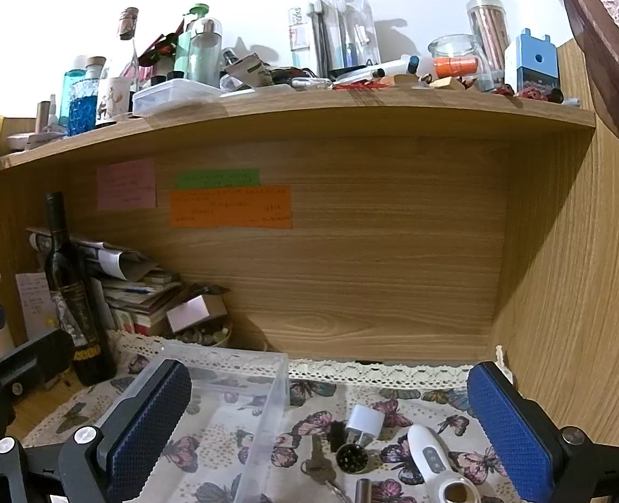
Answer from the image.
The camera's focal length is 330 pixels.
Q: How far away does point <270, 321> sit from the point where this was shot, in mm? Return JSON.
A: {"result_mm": 530}
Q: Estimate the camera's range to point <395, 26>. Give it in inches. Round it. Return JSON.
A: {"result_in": 16}
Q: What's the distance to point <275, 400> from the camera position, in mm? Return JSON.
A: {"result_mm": 326}
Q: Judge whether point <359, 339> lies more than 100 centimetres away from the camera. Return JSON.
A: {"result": false}
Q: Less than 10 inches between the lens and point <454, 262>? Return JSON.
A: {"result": false}
